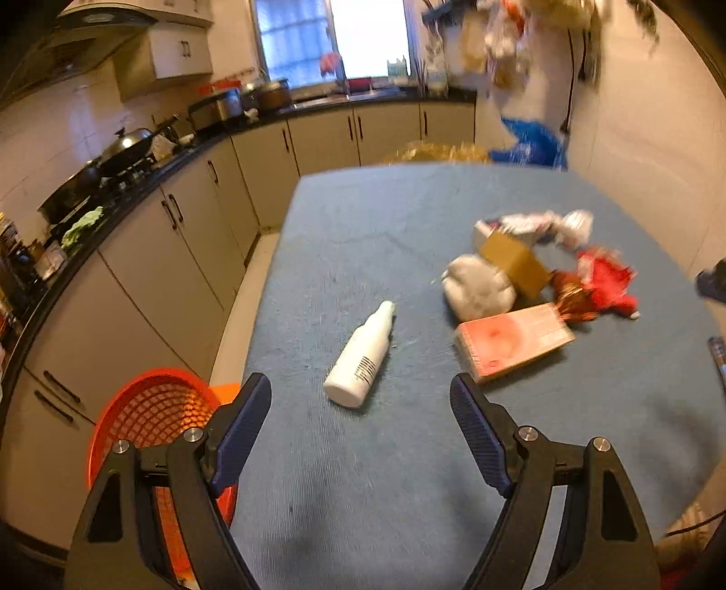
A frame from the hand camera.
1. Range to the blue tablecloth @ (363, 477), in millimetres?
The distance between the lens and the blue tablecloth @ (363, 477) is 156 mm.
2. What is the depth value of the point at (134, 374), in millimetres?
The point at (134, 374) lies at roughly 605 mm from the camera.
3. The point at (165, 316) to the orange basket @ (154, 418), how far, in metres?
The estimated distance from the orange basket @ (154, 418) to the point at (165, 316) is 0.716 m.
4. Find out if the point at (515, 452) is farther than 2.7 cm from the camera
yes
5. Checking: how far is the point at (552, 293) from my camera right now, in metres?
The depth of the point at (552, 293) is 0.247 m.
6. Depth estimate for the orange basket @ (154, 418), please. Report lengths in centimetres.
Along the camera's viewing axis, the orange basket @ (154, 418) is 23.7 cm out.
